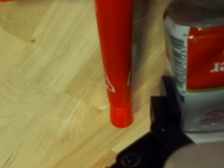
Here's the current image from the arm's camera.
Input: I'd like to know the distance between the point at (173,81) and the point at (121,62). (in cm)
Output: 3.2 cm
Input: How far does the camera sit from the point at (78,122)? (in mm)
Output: 192 mm
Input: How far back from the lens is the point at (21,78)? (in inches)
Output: 6.4 in
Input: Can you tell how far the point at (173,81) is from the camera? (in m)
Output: 0.129 m
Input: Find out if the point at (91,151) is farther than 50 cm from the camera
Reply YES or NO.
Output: NO
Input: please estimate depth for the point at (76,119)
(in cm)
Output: 18.9 cm
